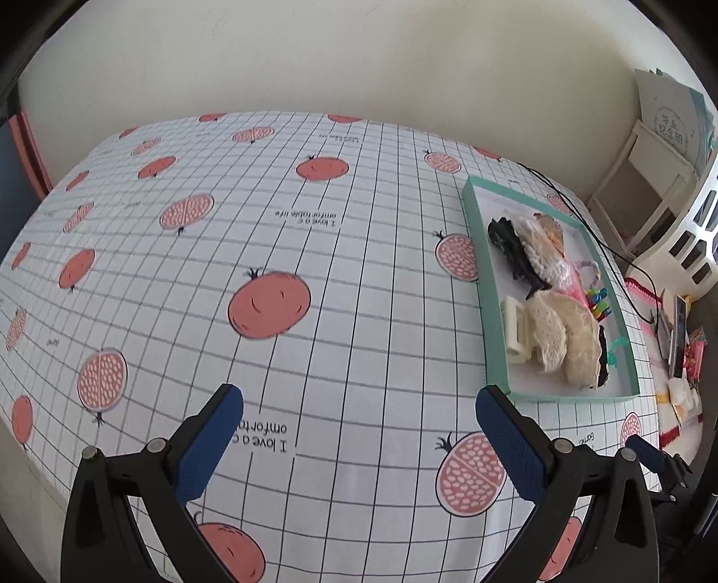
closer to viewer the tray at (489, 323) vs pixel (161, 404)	pixel (161, 404)
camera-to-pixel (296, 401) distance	18.7 cm
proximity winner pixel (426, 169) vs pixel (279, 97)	pixel (426, 169)
